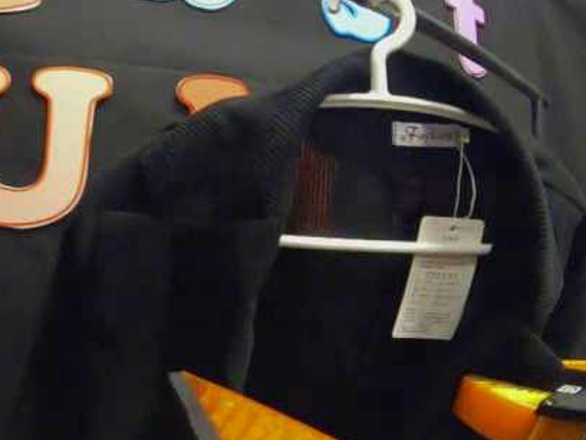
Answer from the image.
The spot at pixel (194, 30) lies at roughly 31.4 inches from the camera.
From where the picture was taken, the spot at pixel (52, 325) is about 11.3 inches away.
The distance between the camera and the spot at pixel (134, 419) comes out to 10.7 inches.
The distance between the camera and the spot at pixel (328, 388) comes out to 13.0 inches.
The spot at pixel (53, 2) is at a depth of 25.9 inches.
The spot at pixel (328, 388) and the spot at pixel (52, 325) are 8.4 inches apart.
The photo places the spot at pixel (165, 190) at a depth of 10.8 inches.
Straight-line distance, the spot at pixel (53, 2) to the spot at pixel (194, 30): 10.8 inches.
